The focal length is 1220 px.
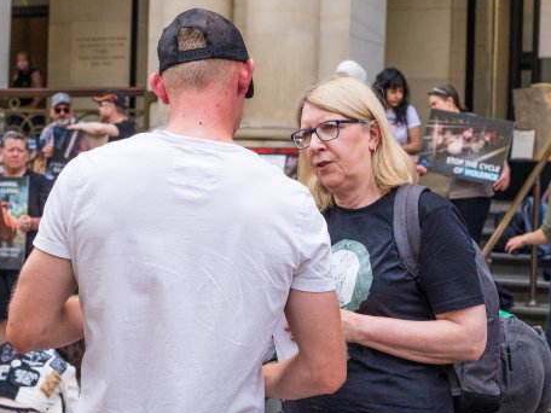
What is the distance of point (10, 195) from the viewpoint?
9490mm

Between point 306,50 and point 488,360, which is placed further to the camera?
point 306,50

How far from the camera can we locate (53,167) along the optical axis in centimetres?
1124

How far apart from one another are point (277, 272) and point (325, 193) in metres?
1.01

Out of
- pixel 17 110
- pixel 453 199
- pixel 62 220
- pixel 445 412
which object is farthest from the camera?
pixel 17 110

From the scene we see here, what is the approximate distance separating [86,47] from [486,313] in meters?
16.1

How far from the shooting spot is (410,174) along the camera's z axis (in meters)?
3.36

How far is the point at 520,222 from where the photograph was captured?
11.2 m

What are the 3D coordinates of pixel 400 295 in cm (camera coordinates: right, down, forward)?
(33, 23, 316)

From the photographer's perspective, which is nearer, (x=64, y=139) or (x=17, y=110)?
(x=64, y=139)

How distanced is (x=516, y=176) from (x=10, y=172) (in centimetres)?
601

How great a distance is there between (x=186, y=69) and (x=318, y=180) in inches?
40.3

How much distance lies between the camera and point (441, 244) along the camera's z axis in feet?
10.2

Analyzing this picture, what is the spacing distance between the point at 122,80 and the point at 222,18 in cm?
1599

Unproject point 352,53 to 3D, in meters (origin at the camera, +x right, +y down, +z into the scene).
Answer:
(0.77, -1.53, 12.17)

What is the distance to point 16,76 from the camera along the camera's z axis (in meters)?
17.8

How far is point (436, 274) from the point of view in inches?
122

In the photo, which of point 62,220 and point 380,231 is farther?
point 380,231

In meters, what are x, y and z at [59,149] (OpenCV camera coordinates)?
(-1.99, -0.53, 11.32)

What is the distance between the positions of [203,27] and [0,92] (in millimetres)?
12736

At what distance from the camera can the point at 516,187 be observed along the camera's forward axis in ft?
43.5

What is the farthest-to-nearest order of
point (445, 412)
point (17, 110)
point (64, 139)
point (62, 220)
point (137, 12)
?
point (137, 12)
point (17, 110)
point (64, 139)
point (445, 412)
point (62, 220)

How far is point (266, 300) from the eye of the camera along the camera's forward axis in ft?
8.04
